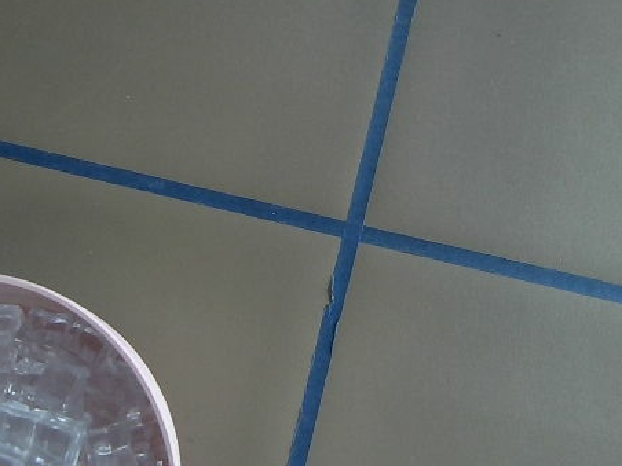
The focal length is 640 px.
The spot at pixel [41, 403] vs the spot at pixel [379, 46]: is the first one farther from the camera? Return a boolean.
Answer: False
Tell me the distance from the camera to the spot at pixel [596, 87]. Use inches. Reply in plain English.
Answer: 15.0 inches, roughly.
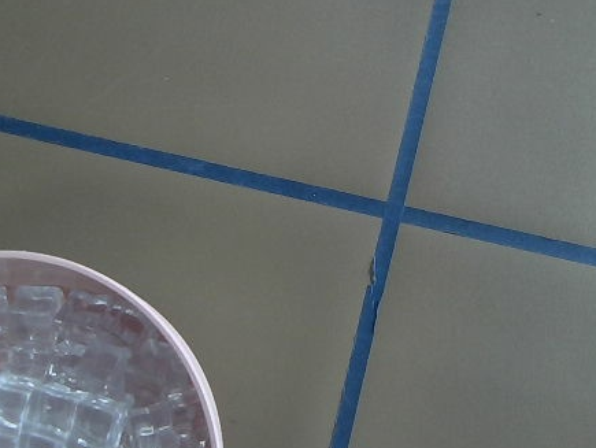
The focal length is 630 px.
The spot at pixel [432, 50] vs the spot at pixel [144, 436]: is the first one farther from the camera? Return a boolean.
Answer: True
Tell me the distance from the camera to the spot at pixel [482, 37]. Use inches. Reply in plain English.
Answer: 14.7 inches, roughly.
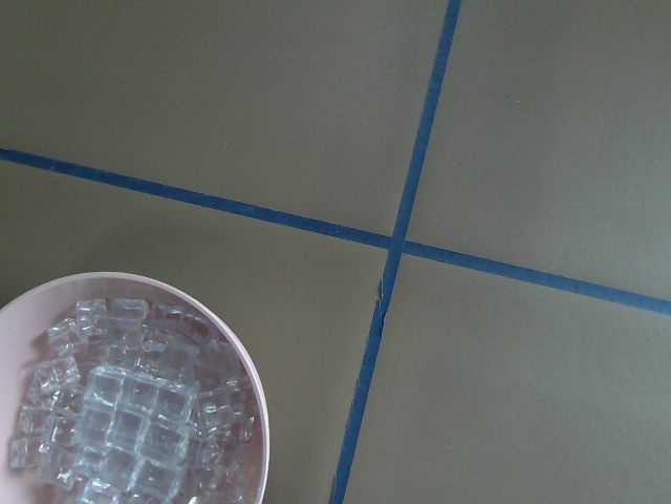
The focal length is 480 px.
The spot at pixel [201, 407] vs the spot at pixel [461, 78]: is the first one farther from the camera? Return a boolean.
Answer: False
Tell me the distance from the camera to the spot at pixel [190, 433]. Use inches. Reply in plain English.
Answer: 12.6 inches, roughly.
